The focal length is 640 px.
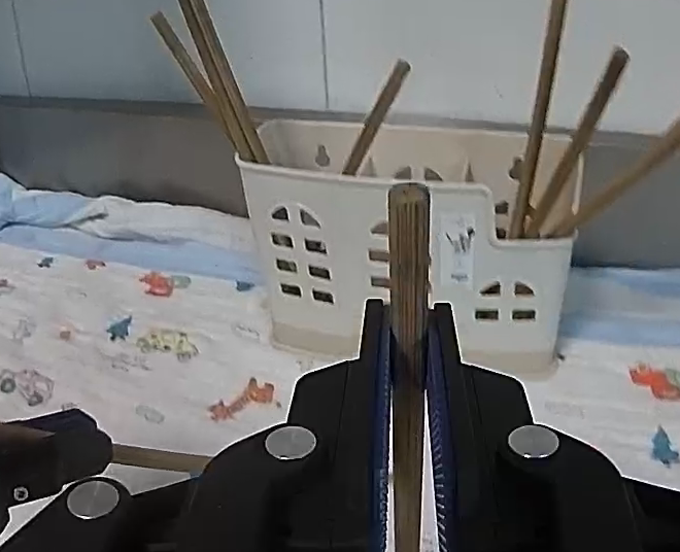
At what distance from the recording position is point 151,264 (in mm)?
527

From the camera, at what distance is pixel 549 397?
0.380 m

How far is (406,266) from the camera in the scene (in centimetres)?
11.2

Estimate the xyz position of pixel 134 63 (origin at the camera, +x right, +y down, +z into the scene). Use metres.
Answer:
(-0.187, -0.183, 0.523)

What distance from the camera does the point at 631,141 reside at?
0.414 m

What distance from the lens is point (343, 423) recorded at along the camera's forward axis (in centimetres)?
9.3

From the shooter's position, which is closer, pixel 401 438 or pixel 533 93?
pixel 401 438

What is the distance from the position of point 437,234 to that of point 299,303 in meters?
0.113

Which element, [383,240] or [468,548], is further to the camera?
[383,240]

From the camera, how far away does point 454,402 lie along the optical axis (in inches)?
3.85

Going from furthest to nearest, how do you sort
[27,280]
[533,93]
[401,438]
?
[27,280]
[533,93]
[401,438]

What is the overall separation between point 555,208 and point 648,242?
15.8 cm

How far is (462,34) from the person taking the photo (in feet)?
1.393

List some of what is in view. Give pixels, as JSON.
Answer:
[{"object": "chopsticks", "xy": [540, 121]}]

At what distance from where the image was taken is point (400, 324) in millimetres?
117

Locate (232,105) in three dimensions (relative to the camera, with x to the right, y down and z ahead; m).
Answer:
(-0.060, -0.092, 0.337)

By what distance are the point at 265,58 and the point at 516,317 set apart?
0.926ft
